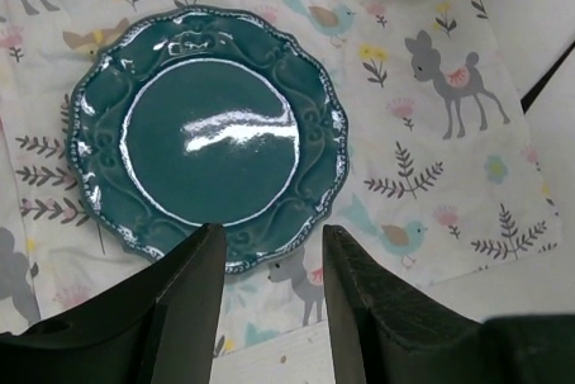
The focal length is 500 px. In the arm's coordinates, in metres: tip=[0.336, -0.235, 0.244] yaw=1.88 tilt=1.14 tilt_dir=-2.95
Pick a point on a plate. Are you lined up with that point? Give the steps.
Plate: pixel (210, 134)
Going straight down, the gripper lands at: (206, 271)
Gap right in the picture ~ -0.001 m
Gap up in the picture ~ 0.102 m
Picture right, in the arm's axes = (cos(yaw), sin(yaw)) = (cos(1.88), sin(1.88)) = (-0.304, 0.953)
Picture up, in the arm's axes = (-sin(yaw), cos(yaw)) = (-0.953, -0.304)
Move = gap right * picture right + gap up * picture up = -0.001 * (-0.304, 0.953) + 0.102 * (-0.953, -0.304) = (-0.097, -0.032) m
New position = tip + move = (0.336, -0.235) + (-0.097, -0.032) = (0.239, -0.267) m
Length of the move = sqrt((-0.097)**2 + (-0.032)**2) = 0.102 m
Lined up (within 0.02 m)? 0.102 >= 0.02, so no
